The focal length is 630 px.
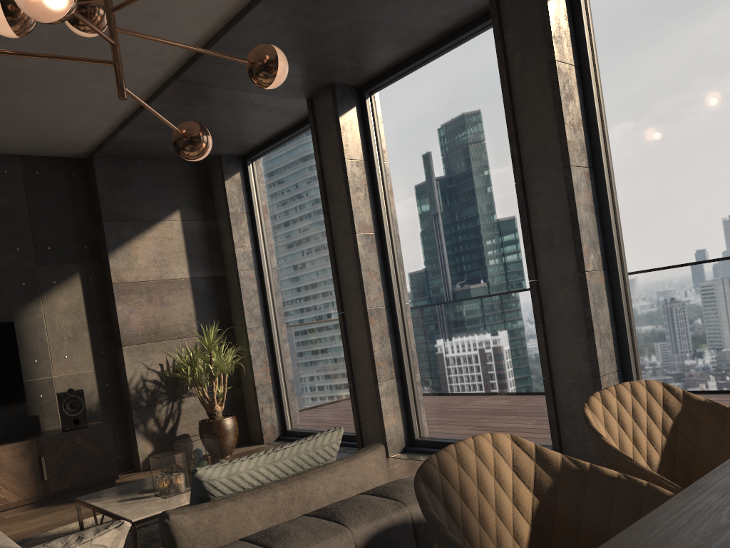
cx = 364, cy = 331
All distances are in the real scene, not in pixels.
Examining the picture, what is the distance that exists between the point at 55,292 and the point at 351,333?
9.29ft

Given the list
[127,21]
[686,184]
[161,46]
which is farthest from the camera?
[161,46]

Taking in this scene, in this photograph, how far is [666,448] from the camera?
5.72 ft

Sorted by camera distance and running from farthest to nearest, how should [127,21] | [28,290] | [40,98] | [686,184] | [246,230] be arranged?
[246,230]
[28,290]
[40,98]
[127,21]
[686,184]

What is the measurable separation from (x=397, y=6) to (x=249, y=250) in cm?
323

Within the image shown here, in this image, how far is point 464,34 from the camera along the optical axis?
14.1 feet

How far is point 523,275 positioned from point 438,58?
1715mm

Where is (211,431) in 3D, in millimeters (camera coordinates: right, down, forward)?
(-1455, 942, 5964)

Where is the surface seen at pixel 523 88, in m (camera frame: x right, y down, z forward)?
(0.94, -1.45, 3.75)

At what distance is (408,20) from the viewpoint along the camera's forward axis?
4.11 meters

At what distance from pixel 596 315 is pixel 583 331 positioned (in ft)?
0.38

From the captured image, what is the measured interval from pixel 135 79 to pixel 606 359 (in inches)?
146

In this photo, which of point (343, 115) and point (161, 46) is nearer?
point (161, 46)

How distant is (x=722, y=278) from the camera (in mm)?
3303

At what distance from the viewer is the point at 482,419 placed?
4.65 metres

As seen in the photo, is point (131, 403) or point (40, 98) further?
point (131, 403)

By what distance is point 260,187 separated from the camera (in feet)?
21.3

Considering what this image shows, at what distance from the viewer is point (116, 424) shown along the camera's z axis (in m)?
6.07

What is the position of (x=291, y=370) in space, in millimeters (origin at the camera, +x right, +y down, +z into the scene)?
(-760, 400, 6482)

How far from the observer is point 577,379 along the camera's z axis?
371 cm

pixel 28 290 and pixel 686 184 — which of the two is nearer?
pixel 686 184

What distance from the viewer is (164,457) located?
11.2ft

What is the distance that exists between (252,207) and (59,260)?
1.92 m
